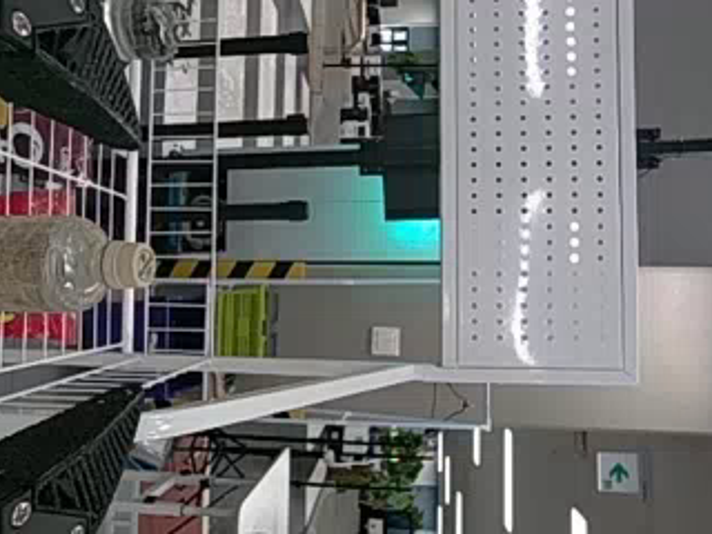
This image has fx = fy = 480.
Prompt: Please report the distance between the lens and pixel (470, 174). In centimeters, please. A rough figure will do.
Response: That's 50 cm.

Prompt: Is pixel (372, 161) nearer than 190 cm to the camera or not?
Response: yep

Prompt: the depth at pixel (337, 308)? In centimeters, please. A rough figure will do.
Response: About 215 cm.

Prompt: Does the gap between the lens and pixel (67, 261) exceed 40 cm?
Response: nope

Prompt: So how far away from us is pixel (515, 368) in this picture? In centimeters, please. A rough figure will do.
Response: I'd say 49 cm.

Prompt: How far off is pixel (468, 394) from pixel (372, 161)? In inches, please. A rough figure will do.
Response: Approximately 43 in.

